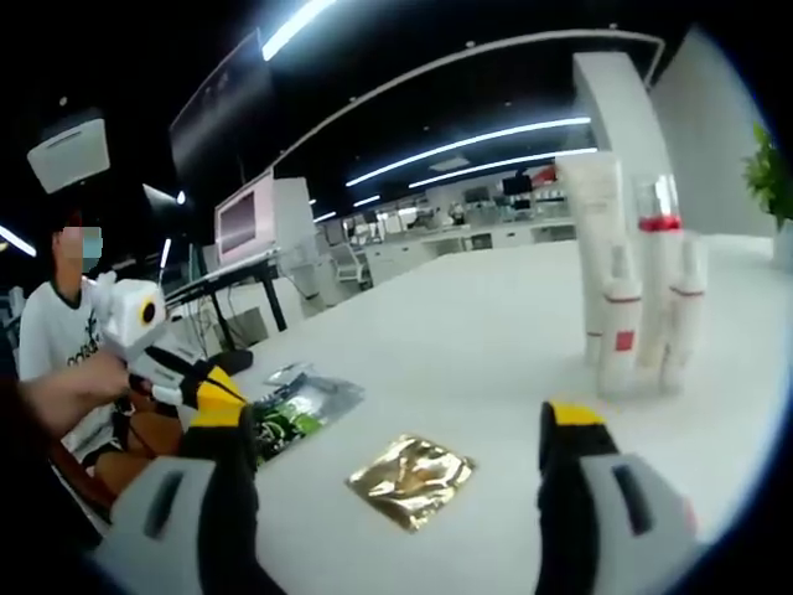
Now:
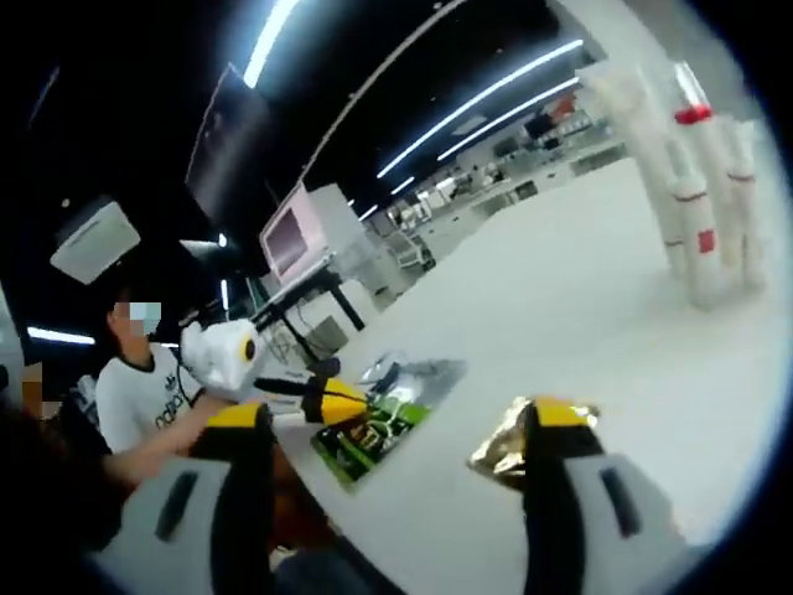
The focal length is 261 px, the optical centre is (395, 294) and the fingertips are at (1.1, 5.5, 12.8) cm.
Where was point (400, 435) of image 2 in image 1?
[291, 441]
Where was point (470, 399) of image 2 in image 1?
[360, 425]
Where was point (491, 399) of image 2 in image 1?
[378, 430]
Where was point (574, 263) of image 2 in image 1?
[497, 325]
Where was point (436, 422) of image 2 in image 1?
[326, 437]
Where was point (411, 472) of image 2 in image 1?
[295, 477]
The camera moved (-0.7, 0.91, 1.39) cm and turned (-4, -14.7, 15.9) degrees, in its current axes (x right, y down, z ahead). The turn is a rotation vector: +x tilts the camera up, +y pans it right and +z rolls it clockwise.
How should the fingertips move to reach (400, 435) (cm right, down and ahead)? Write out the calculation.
Same point in image 1: (291, 441)
Lens distortion: too large to triangulate
Depth ≈ 19.1 cm
Right of the camera ≈ 0.4 cm
Down from the camera ≈ 11.6 cm
Offset = (right, down, depth) - fingertips = (0.4, 11.6, 19.1) - (1.1, 5.5, 12.8) = (-0.7, 6.1, 6.3) cm
Is that point where the fingertips would close? no
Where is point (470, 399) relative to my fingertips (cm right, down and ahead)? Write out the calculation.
Same point in image 1: (360, 425)
Lens distortion: small
Corrected for the turn = (360, 425) rotated by (4, 14.7, -15.9) degrees = (461, 400)
Shift in x = 461 - 470 = -9 px, too small to triangulate
Depth ≈ 18.8 cm
Right of the camera ≈ 5.9 cm
Down from the camera ≈ 8.3 cm
Offset = (right, down, depth) - fingertips = (5.9, 8.3, 18.8) - (1.1, 5.5, 12.8) = (4.8, 2.8, 6.0) cm
Is that point where the fingertips would close? no
